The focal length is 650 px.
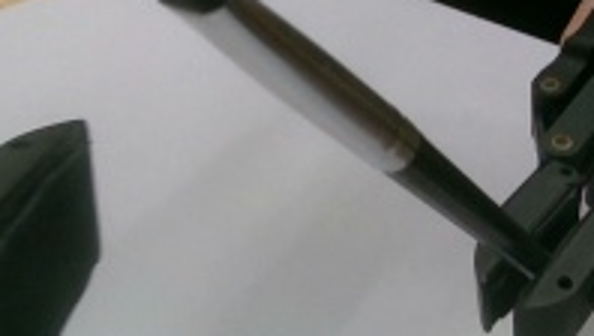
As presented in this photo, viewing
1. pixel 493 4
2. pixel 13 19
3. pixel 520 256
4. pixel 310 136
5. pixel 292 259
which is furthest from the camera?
pixel 493 4

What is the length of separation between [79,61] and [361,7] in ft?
0.728

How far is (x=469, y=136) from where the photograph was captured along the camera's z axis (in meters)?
0.386

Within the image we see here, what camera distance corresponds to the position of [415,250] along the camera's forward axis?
0.310 meters

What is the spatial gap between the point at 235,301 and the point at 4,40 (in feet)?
0.803

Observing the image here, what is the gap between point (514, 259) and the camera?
0.140 m

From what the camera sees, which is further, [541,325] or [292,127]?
[292,127]

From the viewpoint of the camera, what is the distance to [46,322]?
3.08 inches

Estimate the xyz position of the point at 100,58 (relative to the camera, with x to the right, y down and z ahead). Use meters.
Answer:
(-0.122, -0.068, 0.400)

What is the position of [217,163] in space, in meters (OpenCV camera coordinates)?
(-0.041, -0.003, 0.339)

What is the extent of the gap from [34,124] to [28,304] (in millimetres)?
294

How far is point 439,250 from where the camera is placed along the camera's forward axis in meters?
0.312

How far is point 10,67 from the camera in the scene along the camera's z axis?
0.380 meters

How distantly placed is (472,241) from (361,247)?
5.6 centimetres

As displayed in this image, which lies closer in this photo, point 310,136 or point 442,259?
point 442,259

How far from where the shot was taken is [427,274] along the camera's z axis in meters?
0.299

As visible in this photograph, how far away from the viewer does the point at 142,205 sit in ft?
1.009

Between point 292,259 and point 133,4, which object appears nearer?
point 292,259

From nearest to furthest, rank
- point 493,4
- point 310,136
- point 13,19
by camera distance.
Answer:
point 310,136
point 13,19
point 493,4

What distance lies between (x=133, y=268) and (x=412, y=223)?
0.439 ft

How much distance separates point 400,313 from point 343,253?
3.8 cm

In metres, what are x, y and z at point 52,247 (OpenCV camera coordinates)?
(-0.029, 0.009, 0.079)

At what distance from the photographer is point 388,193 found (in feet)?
1.110
